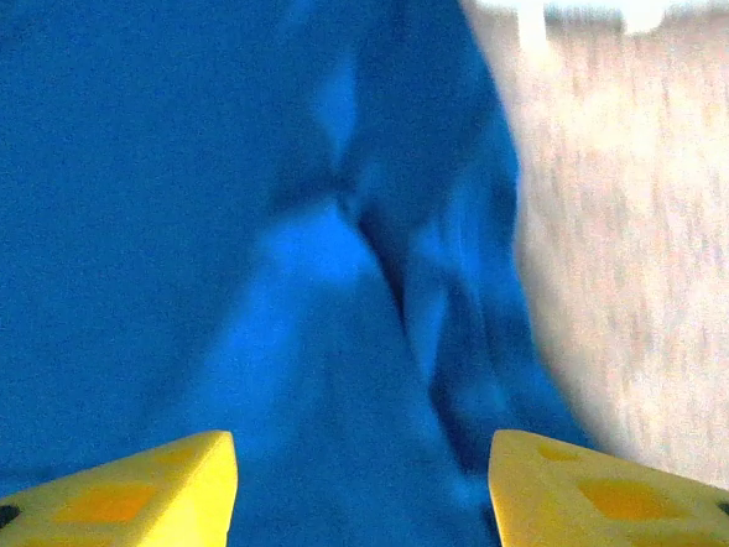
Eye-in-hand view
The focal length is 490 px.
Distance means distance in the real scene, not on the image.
Compute the norm of the vector from point column 220, row 157 to point column 327, row 516.
Roughly 16 centimeters.
please estimate depth for point column 483, row 217
Roughly 16 centimeters.
Tell me the distance from the camera to point column 223, row 9.
Roughly 19 centimeters.
Tell me the distance from the viewpoint to point column 220, row 157.
Roughly 20 centimeters.
Need to know if point column 664, row 209 is further from the camera than point column 327, row 516. Yes or no?
No.
Let me know the depth of point column 265, row 368.
Roughly 21 centimeters.
I'd like the distance from the camera to point column 198, row 383.
Roughly 23 centimeters.
If you stretched a string from point column 664, row 209 straight to point column 265, row 368, how long would it be?
Roughly 16 centimeters.
